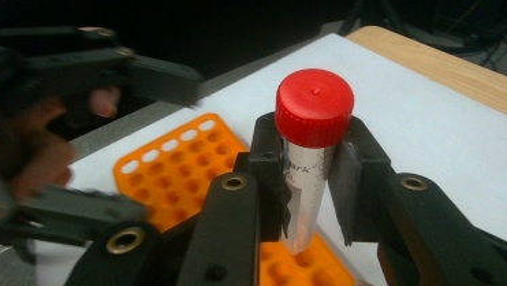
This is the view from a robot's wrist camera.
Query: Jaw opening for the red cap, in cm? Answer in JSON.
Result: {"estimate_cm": 1.8}
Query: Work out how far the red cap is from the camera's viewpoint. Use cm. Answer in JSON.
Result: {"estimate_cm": 6.9}
